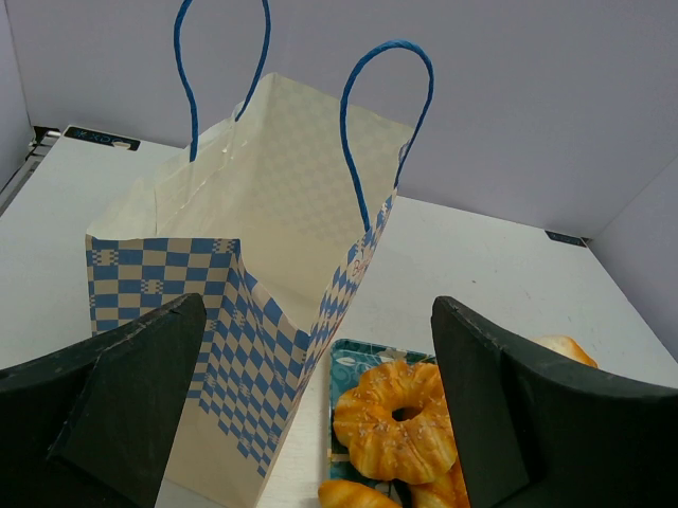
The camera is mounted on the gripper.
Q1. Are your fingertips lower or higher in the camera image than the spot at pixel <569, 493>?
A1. Higher

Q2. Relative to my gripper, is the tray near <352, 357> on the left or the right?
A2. Right

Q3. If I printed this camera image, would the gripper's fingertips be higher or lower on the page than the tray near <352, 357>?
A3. Higher

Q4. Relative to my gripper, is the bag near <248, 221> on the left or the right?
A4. Left

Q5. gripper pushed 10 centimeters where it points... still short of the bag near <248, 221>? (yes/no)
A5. Yes

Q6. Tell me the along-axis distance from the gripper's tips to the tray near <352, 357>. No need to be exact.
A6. Roughly 6 inches

